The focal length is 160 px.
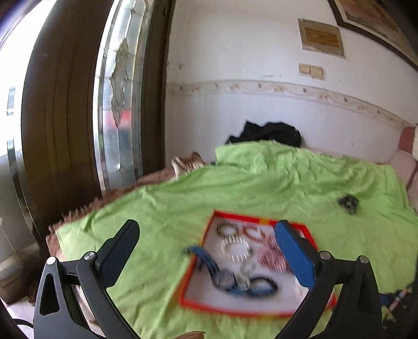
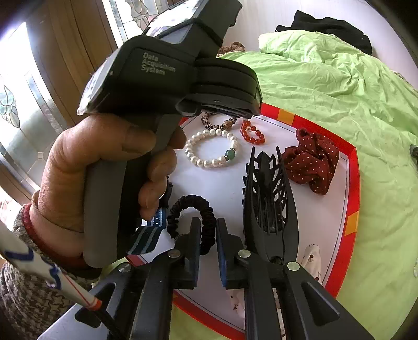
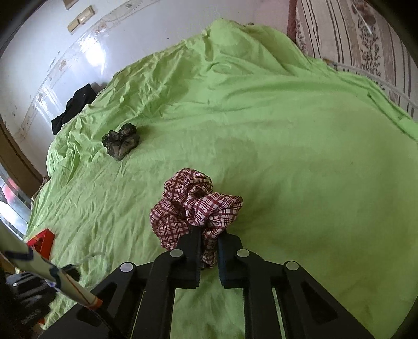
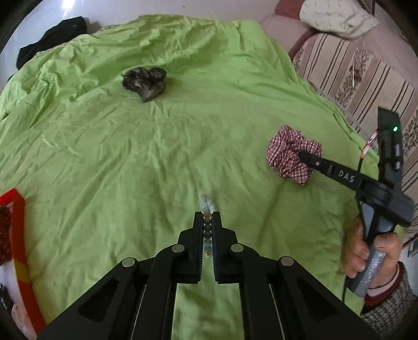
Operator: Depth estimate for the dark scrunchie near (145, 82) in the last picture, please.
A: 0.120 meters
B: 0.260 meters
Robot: B
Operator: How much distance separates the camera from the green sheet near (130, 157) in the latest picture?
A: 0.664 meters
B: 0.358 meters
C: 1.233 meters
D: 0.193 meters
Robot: D
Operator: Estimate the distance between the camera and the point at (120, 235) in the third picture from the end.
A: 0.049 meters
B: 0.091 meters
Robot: B
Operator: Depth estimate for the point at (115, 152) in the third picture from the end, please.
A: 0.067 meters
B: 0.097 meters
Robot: A
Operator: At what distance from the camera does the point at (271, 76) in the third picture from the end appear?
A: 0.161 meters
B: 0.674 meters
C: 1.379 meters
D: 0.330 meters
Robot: D
